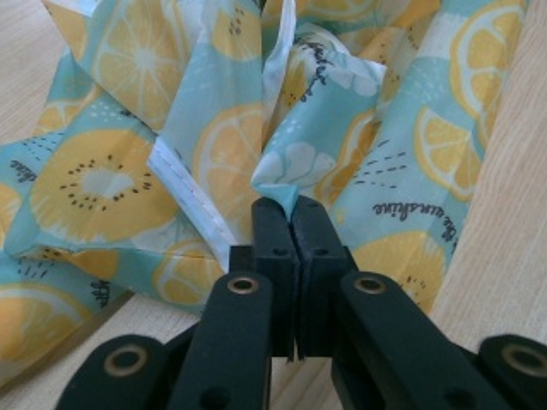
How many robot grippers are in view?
Just one.
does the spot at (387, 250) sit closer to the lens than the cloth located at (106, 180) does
Yes.
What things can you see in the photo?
A crumpled blue and yellow fruit-print cloth or bag on a light wooden surface, with a black gripper in front.
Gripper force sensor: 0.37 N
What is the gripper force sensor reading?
0.37 N
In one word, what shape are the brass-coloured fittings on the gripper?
Round
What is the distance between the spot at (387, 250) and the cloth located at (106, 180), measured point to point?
That's roughly 9.2cm.
